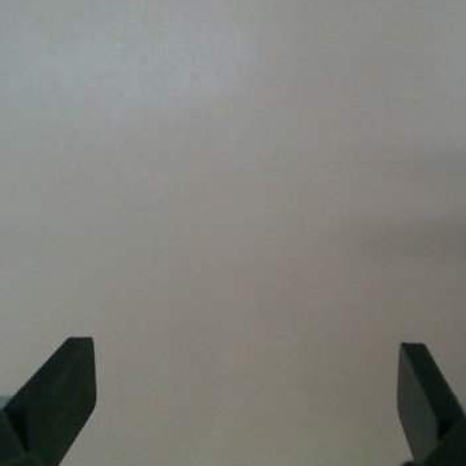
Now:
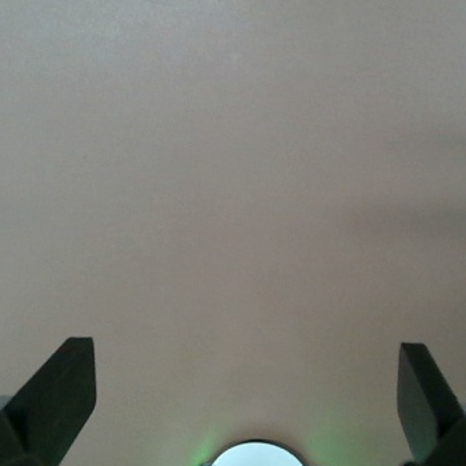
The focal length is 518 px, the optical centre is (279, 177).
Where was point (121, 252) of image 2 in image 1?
[122, 326]
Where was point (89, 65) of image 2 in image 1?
[94, 147]
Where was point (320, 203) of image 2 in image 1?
[317, 277]
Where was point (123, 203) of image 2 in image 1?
[124, 278]
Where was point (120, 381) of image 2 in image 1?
[119, 457]
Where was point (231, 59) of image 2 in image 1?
[229, 140]
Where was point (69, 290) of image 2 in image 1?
hidden
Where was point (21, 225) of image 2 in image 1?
[25, 301]
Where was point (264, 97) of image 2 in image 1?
[261, 176]
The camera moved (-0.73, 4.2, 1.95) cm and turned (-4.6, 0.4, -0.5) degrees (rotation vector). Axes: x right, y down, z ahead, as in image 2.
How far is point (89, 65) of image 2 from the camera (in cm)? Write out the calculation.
Match in image 1: (94, 147)
Lens distortion: small
Without the rotation = (94, 147) rotated by (4.6, -0.4, 0.5) degrees = (89, 103)
Shift in y = 103 - 65 = 38 px
Pixels from centre = 103 - 177 = -74 px
Depth = (focal length * move down - pixels from centre * move ahead) / shift = (518 * 4.2 - (-74) * 1.95) / 38 = (2175.6 - (-144.3)) / 38 = 2319.9 / 38 = 61.1 cm
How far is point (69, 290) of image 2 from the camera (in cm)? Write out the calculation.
Match in image 1: hidden, so can't triangulate
Estimated depth ≈ 66.6 cm
